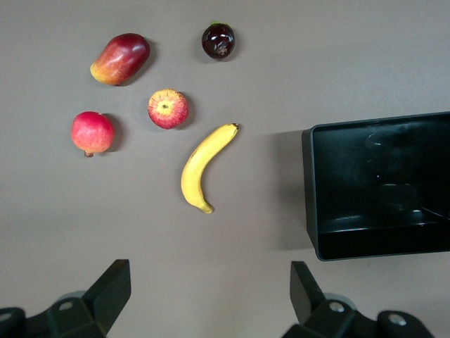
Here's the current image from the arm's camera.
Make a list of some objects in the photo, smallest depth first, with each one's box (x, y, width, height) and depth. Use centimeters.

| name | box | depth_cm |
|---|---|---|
| red apple | [90, 33, 60, 52] | 48.7 |
| red apple | [148, 89, 40, 40] | 49.0 |
| red apple | [71, 111, 44, 46] | 49.7 |
| yellow banana | [181, 123, 58, 90] | 53.4 |
| black plastic bin | [302, 112, 148, 149] | 56.2 |

